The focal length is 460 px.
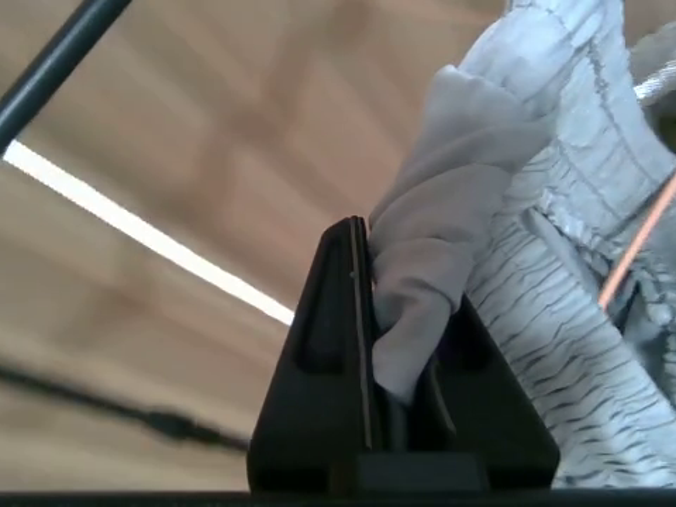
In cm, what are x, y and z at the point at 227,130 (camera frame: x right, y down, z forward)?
(-16.1, -17.9, 66.2)

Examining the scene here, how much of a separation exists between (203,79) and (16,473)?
2.239ft

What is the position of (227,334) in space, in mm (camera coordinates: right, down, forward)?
(-198, 143, 815)

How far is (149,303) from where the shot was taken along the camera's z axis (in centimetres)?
72.4

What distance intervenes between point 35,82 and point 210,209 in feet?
1.35

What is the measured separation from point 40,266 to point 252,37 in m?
0.43

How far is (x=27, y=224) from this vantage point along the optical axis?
22.87 inches

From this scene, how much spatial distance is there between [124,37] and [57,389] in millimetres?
508

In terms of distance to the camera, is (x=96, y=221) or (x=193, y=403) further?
(x=193, y=403)

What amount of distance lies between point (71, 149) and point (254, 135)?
244mm

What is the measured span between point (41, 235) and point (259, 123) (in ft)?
1.09

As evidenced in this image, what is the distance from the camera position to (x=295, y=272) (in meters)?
0.83

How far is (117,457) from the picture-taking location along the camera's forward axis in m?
0.81

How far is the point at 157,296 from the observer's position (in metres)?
0.72

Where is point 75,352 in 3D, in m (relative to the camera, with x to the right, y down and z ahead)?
(-0.394, 0.149, 0.681)

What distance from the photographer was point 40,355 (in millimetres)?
652

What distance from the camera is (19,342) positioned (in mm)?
631

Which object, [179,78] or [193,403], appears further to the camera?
[193,403]

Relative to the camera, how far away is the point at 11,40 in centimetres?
50.3

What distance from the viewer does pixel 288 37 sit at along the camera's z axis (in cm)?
65.1
